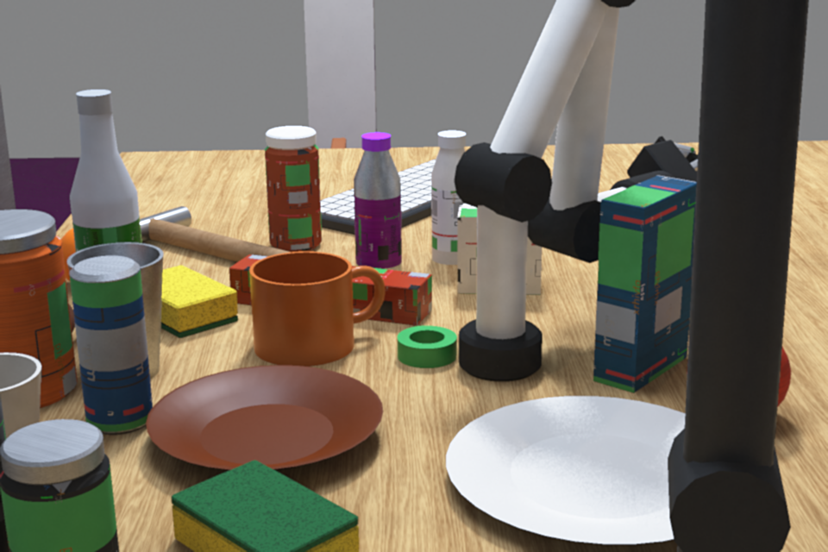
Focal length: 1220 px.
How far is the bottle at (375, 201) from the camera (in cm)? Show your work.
Real span ≈ 4.8 cm
Endpoints: (354, 202), (400, 201)
Span in the image = sqrt((400 - 354)^2 + (202 - 201)^2) = 46 px
Distance = focal length * real span / span in the image = 1220 * 4.8 / 46 = 127.3 cm
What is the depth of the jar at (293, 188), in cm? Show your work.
Real span ≈ 5.8 cm
Endpoints: (267, 190), (319, 188)
Span in the image = sqrt((319 - 267)^2 + (190 - 188)^2) = 52 px
Distance = focal length * real span / span in the image = 1220 * 5.8 / 52 = 136.1 cm
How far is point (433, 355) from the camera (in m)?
1.072
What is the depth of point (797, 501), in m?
0.855
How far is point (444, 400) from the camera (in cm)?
101.4
